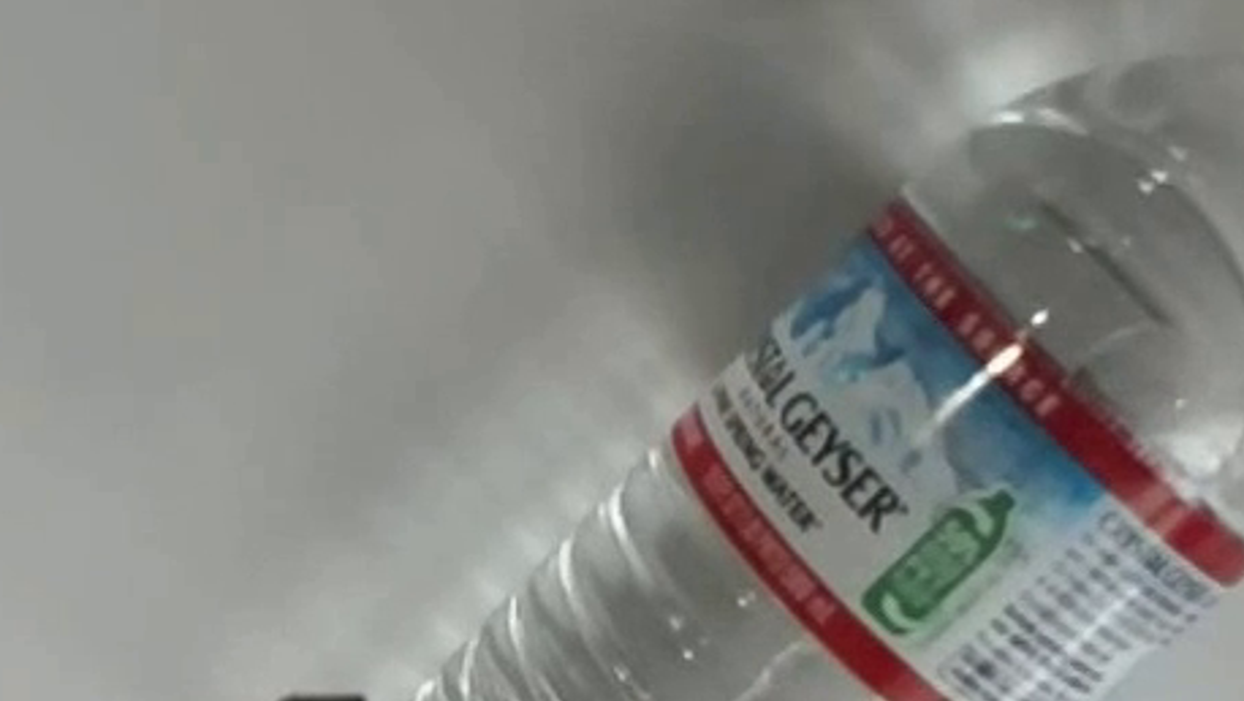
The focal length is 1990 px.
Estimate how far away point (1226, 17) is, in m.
0.271
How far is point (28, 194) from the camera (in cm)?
28.7
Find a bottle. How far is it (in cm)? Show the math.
Location: (1049, 406)
Opposite edges: (755, 342), (1105, 692)
Apparent size = sqrt((1105 - 755)^2 + (692 - 342)^2) = 495 px
Actual size: about 6.1 cm
Distance from the camera = focal length * actual size / apparent size = 1990 * 6.1 / 495 = 24.5 cm
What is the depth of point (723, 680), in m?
0.245
